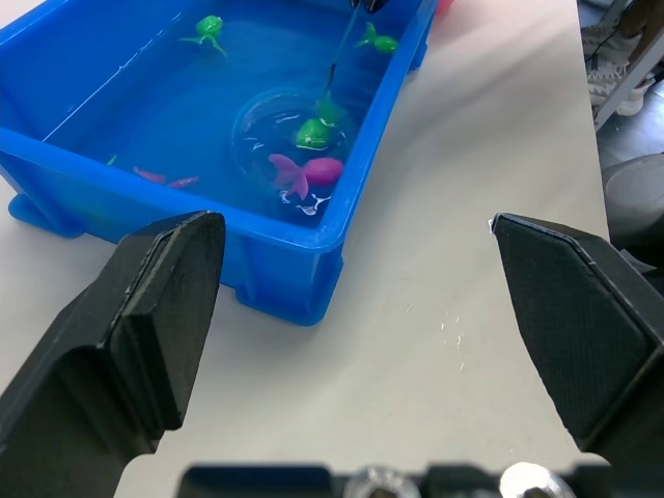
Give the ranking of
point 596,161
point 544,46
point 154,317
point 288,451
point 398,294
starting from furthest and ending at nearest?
point 544,46
point 596,161
point 398,294
point 288,451
point 154,317

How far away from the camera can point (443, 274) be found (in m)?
0.23

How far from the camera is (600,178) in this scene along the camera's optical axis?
286 millimetres

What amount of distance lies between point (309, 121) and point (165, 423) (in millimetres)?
223

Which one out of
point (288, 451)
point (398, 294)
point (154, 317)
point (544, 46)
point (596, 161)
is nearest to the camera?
point (154, 317)

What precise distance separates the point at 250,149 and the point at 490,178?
0.532 feet

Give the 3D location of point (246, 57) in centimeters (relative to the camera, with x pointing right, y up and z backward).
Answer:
(-6.1, 14.2, -30.1)

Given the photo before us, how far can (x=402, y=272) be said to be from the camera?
0.757ft

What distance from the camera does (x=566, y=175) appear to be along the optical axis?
0.29m

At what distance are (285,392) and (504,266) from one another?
13.1cm

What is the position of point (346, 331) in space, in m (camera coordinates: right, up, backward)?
(0.009, -0.043, -0.210)

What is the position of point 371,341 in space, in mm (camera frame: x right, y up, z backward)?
(22, -48, -208)

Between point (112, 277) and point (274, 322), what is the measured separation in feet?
0.49

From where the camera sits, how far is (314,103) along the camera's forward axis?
0.28 meters

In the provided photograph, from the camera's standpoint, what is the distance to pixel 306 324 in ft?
0.67

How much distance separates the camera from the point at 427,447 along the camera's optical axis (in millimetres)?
181

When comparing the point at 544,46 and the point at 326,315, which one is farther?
the point at 544,46

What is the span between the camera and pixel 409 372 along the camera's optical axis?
20.1 cm

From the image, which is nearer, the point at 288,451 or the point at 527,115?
the point at 288,451

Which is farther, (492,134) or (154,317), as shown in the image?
(492,134)

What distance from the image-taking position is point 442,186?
26.8 centimetres

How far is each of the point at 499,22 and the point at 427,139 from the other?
195 millimetres

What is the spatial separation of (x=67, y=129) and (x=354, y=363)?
211 millimetres
